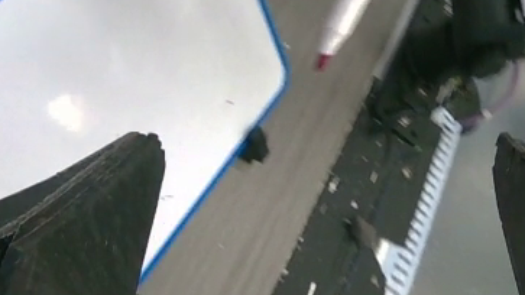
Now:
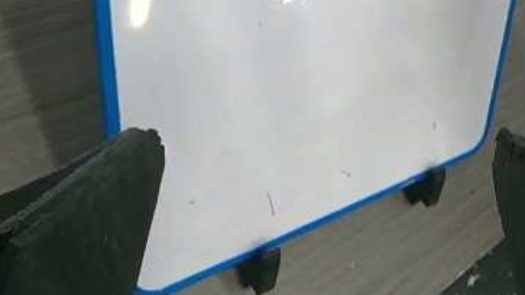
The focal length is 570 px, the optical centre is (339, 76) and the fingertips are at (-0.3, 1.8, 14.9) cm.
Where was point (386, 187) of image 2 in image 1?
[221, 167]
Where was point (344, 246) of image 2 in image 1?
[206, 235]
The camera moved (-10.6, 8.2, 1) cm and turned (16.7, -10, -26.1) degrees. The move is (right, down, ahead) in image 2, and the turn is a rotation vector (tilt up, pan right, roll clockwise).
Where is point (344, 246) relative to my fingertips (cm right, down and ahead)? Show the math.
Same point in image 1: (206, 235)
Lens distortion: small
With the camera's turn undone = (206, 235) rotated by (-16.7, 10, 26.1) degrees = (196, 357)
Shift in x = 196 - 344 = -148 px
Pixels from centre = 196 - 339 = -143 px
Depth = (focal length × move right - pixels from centre × move ahead) / shift = (570 × (-10.6) - (-143) × 1) / (-148) = (-6042 - (-143)) / (-148) = -5899 / (-148) = 39.9 cm
Right of the camera = (x - centre x) × depth / focal length = (344 - 339) × 39.9 / 570 = 0.3 cm
Down from the camera = (y - centre y) × depth / focal length = (246 - 76) × 39.9 / 570 = 11.9 cm
From the fingertips = (right, down, depth) - fingertips = (0.3, 11.9, 39.9) - (-0.3, 1.8, 14.9) = (0.6, 10.1, 25.0) cm
If I closed now, would that point be between the fingertips? no
